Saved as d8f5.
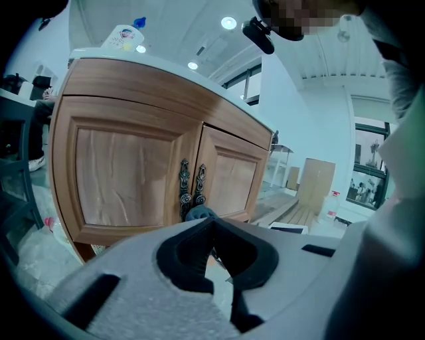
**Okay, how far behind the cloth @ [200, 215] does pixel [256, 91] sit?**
about 2815 millimeters

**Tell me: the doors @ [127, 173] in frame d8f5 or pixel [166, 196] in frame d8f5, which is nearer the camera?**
the doors @ [127, 173] in frame d8f5

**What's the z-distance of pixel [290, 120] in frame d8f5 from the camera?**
about 1903 millimeters

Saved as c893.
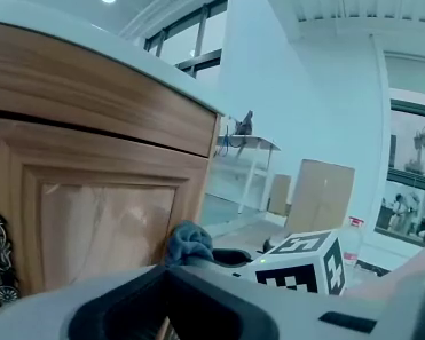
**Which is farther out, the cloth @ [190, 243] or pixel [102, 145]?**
the cloth @ [190, 243]

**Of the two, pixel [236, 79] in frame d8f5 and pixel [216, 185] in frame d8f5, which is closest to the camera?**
pixel [216, 185] in frame d8f5

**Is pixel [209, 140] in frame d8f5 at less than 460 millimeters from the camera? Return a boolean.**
true

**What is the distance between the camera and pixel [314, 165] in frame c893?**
about 2024 millimeters

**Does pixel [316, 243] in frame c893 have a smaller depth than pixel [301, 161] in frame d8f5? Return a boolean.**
true

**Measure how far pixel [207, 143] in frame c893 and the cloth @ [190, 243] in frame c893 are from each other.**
about 154 millimeters

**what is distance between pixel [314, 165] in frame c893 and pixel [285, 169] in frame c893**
about 346 millimeters

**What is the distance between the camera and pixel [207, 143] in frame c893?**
about 278 millimeters

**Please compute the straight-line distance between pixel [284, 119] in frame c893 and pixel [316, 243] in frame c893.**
about 2422 millimeters

